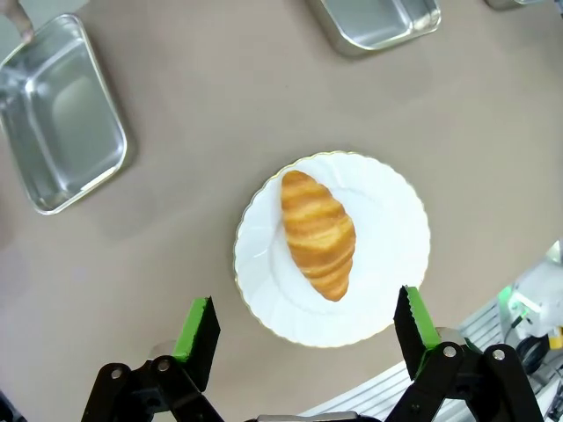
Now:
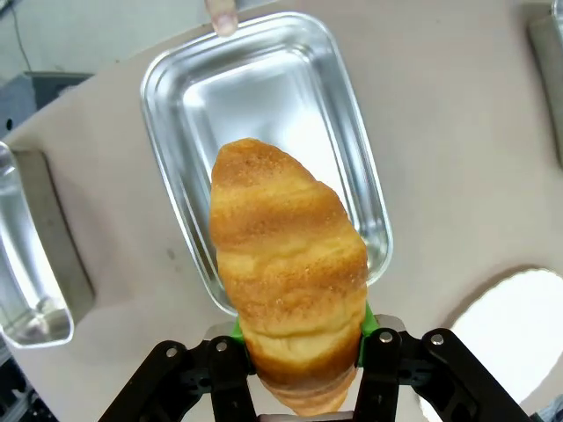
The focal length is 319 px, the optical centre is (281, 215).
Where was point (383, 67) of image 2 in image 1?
[140, 27]
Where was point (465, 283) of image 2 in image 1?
[251, 177]
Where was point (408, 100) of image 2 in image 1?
[160, 43]
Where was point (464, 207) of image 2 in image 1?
[226, 109]
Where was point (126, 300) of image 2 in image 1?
[9, 241]
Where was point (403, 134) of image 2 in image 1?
[158, 68]
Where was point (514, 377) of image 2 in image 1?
[374, 283]
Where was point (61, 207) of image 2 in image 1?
out of view
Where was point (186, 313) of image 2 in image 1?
[42, 241]
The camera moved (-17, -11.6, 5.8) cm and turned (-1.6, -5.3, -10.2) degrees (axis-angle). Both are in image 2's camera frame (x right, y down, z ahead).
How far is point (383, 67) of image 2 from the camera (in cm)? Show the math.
Match in image 1: (140, 27)
Lens distortion: too large to triangulate
Depth ≈ 23.0 cm
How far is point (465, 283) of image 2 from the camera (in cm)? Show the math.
Match in image 1: (251, 177)
Lens distortion: too large to triangulate
Depth ≈ 26.8 cm
